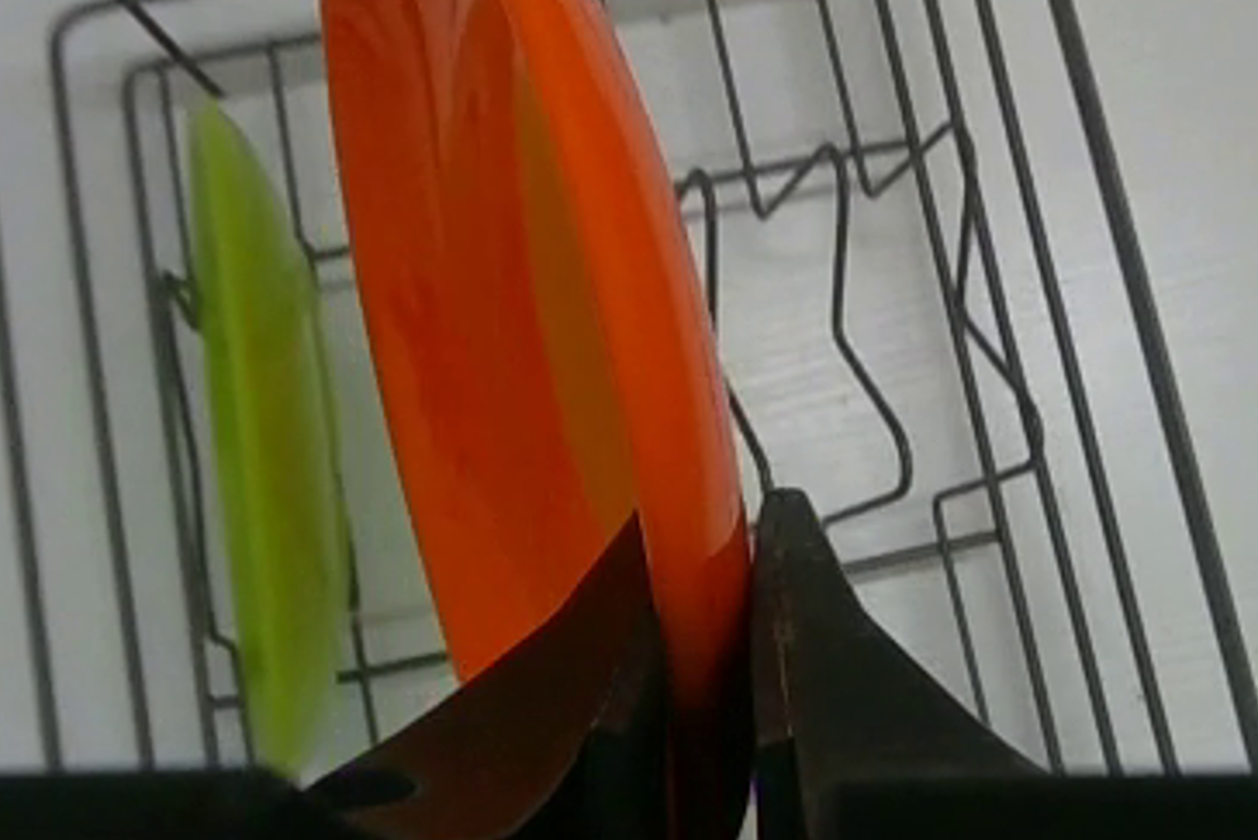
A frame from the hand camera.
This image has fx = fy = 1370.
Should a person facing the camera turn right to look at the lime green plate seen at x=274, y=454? Yes
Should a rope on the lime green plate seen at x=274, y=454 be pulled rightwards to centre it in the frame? Yes
